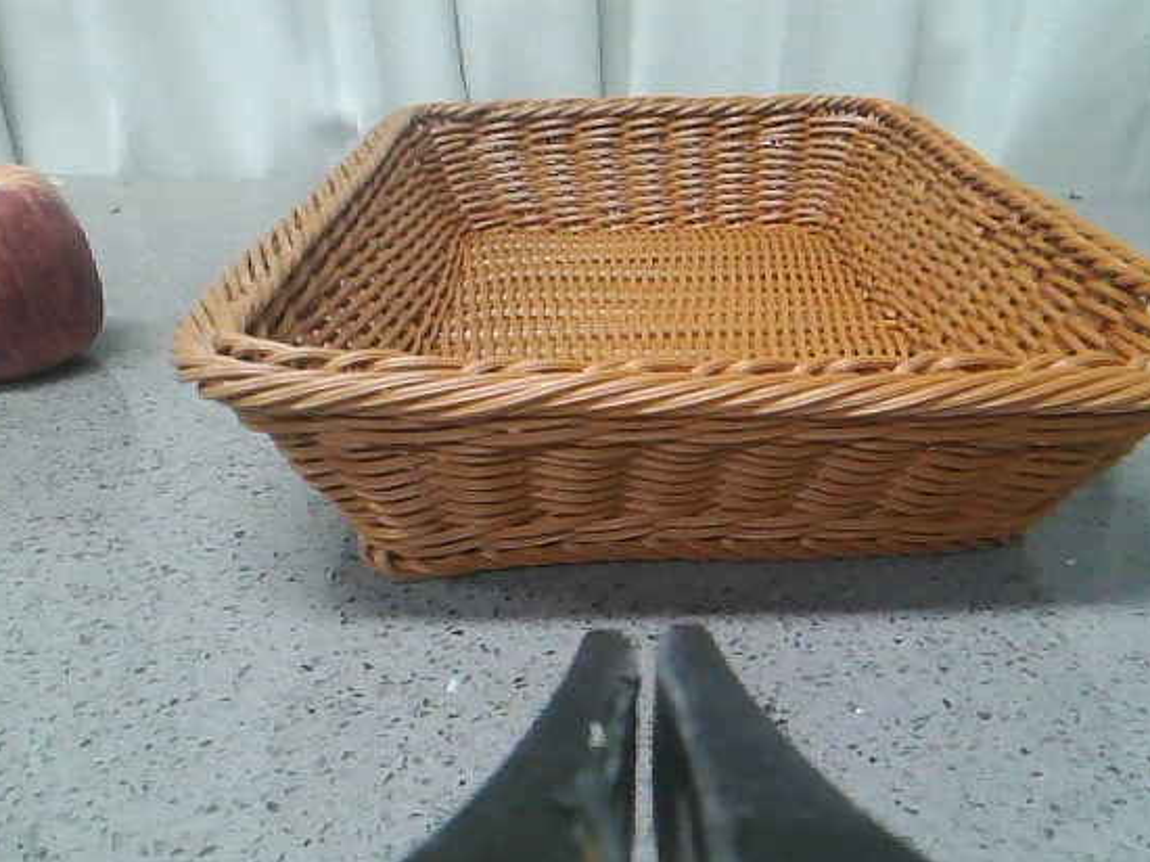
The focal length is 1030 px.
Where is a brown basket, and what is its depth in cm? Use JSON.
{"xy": [561, 331], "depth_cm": 38.1}
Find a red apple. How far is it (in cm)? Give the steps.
Pixel: (36, 270)
Endpoints: (37, 174), (37, 373)
Span in pixels = 373 - 174 = 199 px
True span ≈ 6.7 cm
Depth = focal length × true span / span in pixels = 1030 × 6.7 / 199 = 34.7 cm
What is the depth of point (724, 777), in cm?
7.9
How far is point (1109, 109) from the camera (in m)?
0.601
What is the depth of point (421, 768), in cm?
20.4
